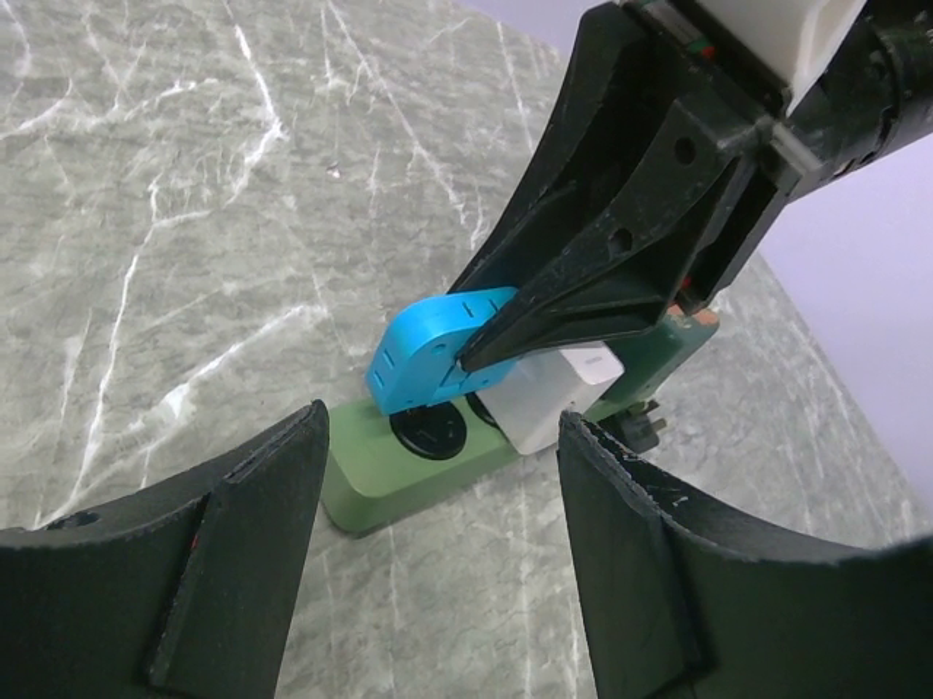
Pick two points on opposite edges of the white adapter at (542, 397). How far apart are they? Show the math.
Physical size ~ 6.1 cm
Edges: (500, 429), (607, 348)
Size in the image = sqrt((607 - 500)**2 + (429 - 348)**2) = 134 px
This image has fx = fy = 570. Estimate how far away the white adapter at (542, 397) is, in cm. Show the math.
Depth = focal length * physical size / size in the image = 570 * 6.1 / 134 = 25.9 cm
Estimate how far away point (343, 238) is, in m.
0.34
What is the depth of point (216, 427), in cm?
23.8
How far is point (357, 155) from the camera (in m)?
0.38
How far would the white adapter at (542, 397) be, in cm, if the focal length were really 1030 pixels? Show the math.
Depth = focal length * physical size / size in the image = 1030 * 6.1 / 134 = 46.9 cm
